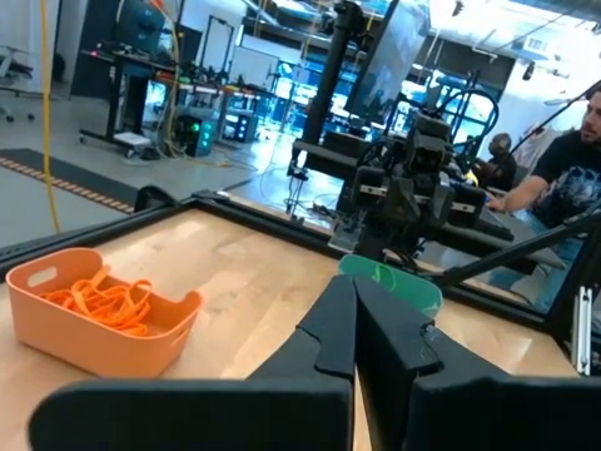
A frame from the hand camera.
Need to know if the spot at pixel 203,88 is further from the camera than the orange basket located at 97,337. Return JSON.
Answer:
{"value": true}
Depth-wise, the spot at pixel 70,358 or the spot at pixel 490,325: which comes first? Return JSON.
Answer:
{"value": "spot at pixel 70,358"}
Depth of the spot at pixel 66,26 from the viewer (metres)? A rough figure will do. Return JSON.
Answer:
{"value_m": 4.9}
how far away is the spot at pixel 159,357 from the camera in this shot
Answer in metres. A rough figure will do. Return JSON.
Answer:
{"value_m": 0.3}
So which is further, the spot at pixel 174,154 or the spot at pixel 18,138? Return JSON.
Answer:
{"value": "spot at pixel 174,154"}
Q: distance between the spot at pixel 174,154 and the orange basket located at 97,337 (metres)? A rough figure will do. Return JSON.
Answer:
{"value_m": 4.6}
